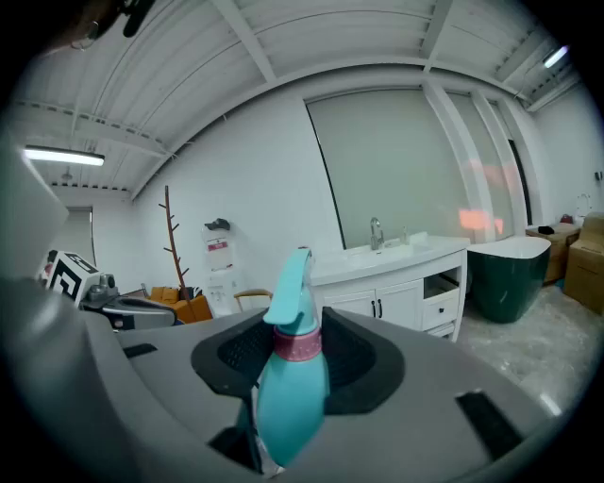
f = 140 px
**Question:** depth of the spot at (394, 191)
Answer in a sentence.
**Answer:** The distance from the camera to the spot at (394, 191) is 1.23 meters.

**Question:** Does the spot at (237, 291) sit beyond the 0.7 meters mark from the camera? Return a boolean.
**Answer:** true

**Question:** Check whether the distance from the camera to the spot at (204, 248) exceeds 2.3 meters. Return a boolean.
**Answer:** false

